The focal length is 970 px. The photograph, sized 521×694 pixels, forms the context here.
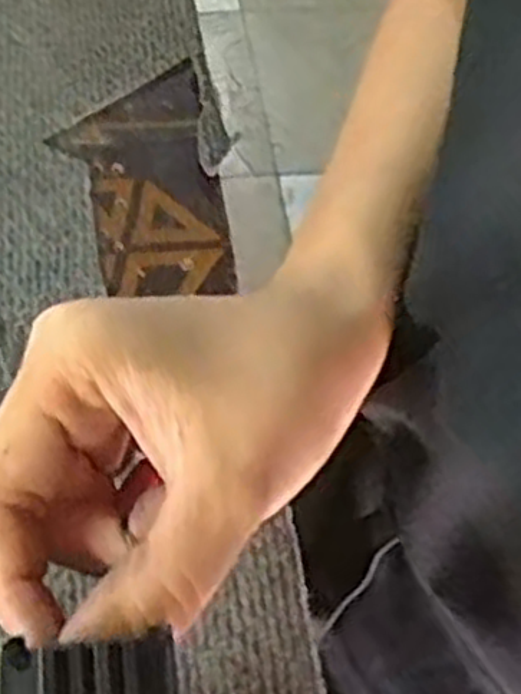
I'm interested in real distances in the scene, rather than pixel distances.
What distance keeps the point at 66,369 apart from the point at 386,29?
231mm

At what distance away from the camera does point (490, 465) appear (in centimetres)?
26.4

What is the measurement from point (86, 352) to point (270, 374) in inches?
1.85

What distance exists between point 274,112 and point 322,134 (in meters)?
0.123

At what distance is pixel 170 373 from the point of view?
238 mm

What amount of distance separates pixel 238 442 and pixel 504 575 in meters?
0.086

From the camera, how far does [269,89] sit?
195.8 centimetres

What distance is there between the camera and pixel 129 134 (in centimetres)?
40.4

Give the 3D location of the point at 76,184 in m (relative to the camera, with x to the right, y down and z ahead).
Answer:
(-0.074, -0.066, 0.383)

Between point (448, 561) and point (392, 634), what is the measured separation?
3.86 inches

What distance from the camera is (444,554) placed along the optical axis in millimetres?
298

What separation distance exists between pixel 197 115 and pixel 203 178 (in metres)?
0.036

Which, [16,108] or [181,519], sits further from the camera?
[16,108]

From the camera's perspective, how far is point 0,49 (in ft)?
1.346

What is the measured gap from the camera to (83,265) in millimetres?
365

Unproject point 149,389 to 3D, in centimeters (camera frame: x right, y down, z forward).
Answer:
(-2.7, 1.0, 23.7)

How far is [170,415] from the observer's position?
0.778 ft

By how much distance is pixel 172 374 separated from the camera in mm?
238

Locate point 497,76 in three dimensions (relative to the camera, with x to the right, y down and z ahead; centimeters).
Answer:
(5.5, -6.4, 23.1)

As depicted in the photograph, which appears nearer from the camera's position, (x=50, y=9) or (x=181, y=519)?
(x=181, y=519)
